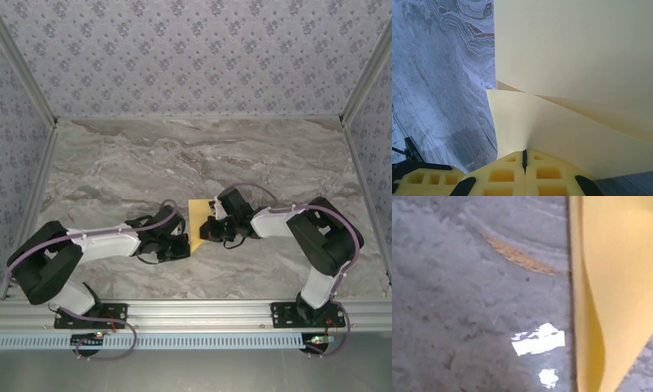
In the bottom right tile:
Q1. How far away does pixel [414, 216] sit from the point where this was shot in centimeters? Just the number.
A1. 7.0

Q2. what is distance between pixel [598, 210] and the sheet at [619, 273]
In centimeters, please. Just the number.
A2. 1.6

Q3. Depth of the sheet at [619, 273] from the viewer in centimeters? Just the number.
A3. 9.1

Q4. What depth does the camera see pixel [409, 277] at in centimeters? Just the number.
A4. 7.2

Q5. At what distance from the camera does pixel [593, 355] appear in centimeters? Just the number.
A5. 9.4

Q6. Need depth of pixel [598, 210] from the camera. In centimeters, please. Just the number.
A6. 8.4

Q7. Say the depth of pixel [625, 328]. In centimeters, please. Just the number.
A7. 9.6

Q8. Depth of pixel [443, 338] from the viewer in centimeters? Just the number.
A8. 7.8

